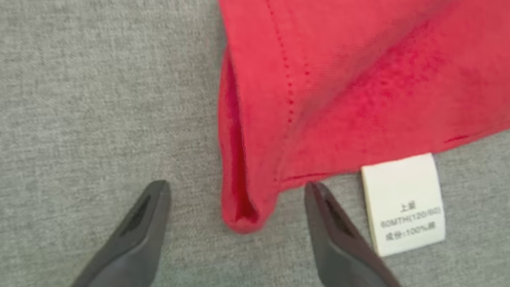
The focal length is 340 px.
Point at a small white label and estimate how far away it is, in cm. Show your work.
Location: (403, 204)
Opposite edges: (395, 161), (413, 250)
Size in pixels = sqrt((413 - 395)^2 + (250 - 161)^2) = 91 px
Real size ≈ 3.2 cm
Depth = focal length * real size / size in pixels = 340 * 3.2 / 91 = 12.0 cm
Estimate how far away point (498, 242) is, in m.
0.13
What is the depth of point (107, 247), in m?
0.08
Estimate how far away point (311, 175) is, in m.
0.12
